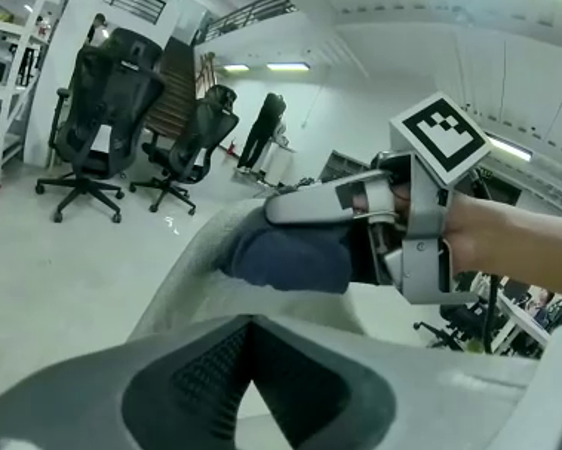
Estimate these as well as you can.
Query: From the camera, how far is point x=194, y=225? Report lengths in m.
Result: 1.8 meters.
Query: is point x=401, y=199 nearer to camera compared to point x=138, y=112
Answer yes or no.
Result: Yes.
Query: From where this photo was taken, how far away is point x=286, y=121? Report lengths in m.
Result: 4.2 meters.
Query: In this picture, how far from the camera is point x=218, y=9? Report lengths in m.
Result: 4.9 meters.
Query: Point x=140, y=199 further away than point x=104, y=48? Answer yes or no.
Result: Yes.
